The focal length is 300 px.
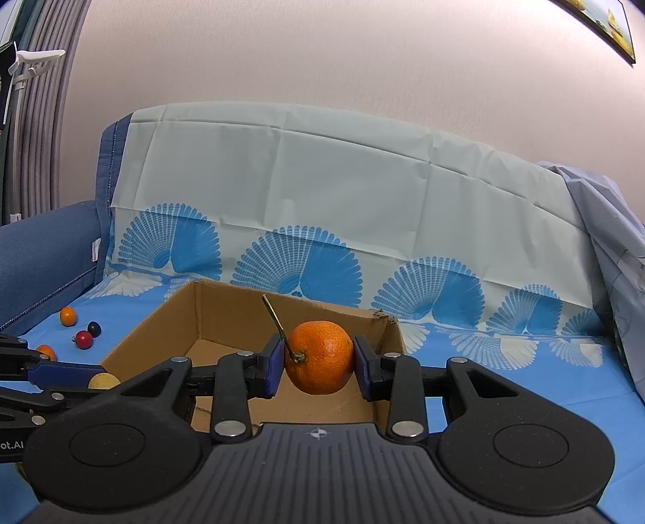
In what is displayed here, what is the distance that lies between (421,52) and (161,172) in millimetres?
743

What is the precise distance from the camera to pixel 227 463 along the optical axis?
0.149ft

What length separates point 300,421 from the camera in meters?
0.325

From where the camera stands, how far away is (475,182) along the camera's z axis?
1.973 feet

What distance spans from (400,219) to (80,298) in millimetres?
717

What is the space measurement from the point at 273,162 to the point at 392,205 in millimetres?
264

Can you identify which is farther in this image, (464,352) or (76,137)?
(76,137)

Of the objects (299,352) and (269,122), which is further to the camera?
(269,122)

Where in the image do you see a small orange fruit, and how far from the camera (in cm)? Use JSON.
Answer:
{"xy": [69, 315], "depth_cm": 40.0}

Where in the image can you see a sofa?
(44,250)

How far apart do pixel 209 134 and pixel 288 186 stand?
0.723 feet

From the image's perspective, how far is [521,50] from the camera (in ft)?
1.954

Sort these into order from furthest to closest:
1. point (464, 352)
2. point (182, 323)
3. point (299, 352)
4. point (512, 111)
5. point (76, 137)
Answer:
point (76, 137), point (512, 111), point (464, 352), point (182, 323), point (299, 352)

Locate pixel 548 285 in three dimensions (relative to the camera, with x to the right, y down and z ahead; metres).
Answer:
(0.605, 0.040, 0.625)

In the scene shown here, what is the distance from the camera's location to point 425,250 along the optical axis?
0.623 meters

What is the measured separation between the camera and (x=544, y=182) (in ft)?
1.978

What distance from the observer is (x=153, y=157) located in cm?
58.9

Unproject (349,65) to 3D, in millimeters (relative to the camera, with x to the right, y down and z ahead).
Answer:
(81, -540, 660)

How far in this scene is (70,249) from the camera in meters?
0.480
